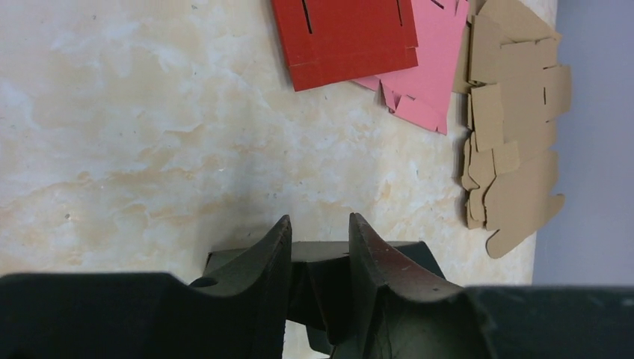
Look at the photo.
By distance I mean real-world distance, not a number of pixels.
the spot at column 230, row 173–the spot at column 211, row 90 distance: 2.6 inches
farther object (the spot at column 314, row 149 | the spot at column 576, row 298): the spot at column 314, row 149
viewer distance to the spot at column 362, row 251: 4.1 inches
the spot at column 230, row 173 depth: 10.1 inches
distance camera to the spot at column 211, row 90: 9.6 inches
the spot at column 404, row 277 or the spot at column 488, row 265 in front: the spot at column 404, row 277
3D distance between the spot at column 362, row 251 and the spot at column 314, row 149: 8.1 inches
